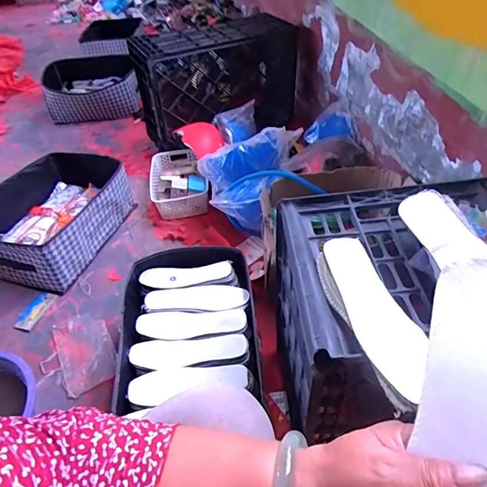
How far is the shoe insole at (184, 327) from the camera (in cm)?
83.1
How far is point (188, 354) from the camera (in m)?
0.764
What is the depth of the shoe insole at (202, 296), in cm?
89.2
